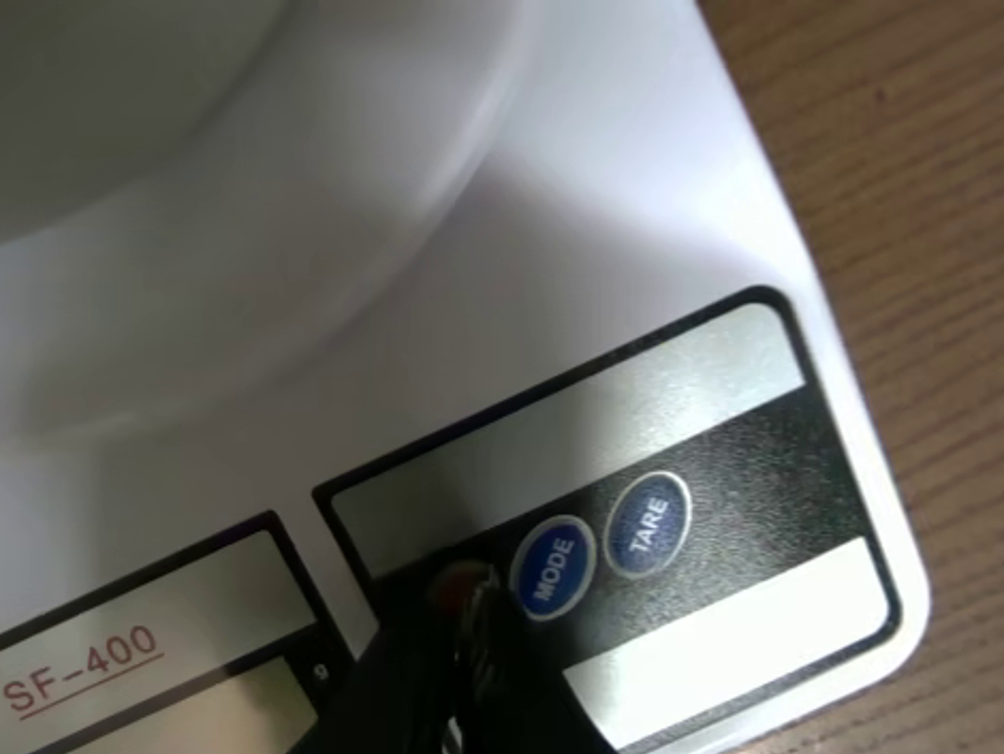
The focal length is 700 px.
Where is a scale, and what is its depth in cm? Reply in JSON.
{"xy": [116, 515], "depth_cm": 9.3}
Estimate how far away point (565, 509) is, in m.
0.095
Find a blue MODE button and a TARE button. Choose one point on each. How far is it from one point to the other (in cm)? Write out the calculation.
Blue MODE button: at (556, 554), depth: about 9.6 cm
TARE button: at (652, 513), depth: about 9.6 cm
Difference across the image: about 1.4 cm
Depth difference = 9.6 - 9.6 = 0.0 cm
Straight-line distance = sqrt(difference across the image^2 + depth difference^2) = sqrt(1.4^2 + 0.0^2) = 1.4 cm
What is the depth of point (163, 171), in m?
0.086
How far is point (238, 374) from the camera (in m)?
0.090
